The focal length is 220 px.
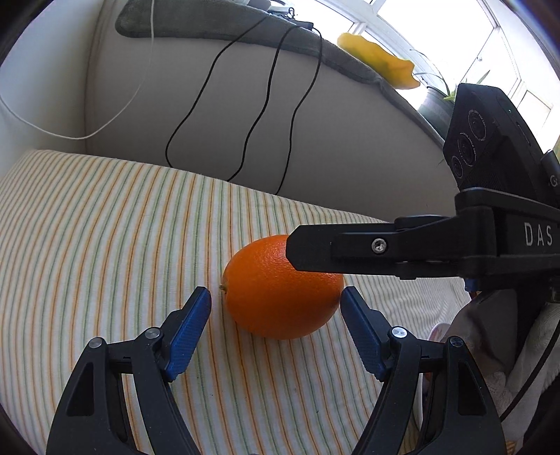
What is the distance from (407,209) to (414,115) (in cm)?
30.8

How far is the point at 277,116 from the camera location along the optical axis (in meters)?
0.298

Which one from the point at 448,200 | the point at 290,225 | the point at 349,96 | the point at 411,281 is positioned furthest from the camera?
the point at 448,200

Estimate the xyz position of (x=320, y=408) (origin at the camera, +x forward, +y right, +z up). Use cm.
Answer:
(11.1, 3.1, -12.3)

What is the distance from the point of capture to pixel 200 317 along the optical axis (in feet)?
0.324

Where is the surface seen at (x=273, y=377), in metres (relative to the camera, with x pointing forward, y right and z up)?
(0.116, -0.002, -0.094)

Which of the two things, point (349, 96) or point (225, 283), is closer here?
point (225, 283)

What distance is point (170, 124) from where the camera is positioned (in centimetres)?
26.8

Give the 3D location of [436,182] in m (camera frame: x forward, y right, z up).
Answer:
(0.480, 0.464, 0.144)

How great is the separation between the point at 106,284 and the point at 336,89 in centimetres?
37.3

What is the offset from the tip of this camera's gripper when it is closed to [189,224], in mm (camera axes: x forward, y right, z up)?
(30, -67, 41)

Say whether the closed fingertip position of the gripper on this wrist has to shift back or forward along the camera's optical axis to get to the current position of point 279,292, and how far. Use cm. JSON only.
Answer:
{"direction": "back", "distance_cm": 2.8}

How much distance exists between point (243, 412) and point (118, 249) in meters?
0.132

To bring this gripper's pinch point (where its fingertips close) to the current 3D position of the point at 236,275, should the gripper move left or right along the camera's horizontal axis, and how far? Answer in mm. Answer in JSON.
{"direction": "left", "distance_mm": 20}

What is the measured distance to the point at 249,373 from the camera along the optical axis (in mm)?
112

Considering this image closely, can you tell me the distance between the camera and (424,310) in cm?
23.1

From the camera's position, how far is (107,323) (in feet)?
0.292

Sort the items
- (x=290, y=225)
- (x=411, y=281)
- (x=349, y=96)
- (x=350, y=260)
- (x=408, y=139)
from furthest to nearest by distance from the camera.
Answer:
1. (x=408, y=139)
2. (x=349, y=96)
3. (x=411, y=281)
4. (x=290, y=225)
5. (x=350, y=260)

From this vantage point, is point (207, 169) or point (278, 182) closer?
point (207, 169)

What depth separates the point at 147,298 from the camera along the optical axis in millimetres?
112

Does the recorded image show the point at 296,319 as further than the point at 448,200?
No

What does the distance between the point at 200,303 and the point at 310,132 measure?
33.0 centimetres

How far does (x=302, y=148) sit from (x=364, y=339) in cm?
34.7

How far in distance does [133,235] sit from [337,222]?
21.9 cm

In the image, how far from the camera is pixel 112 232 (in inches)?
4.84

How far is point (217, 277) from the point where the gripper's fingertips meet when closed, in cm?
4.3

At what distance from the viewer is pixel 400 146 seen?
1.243 feet
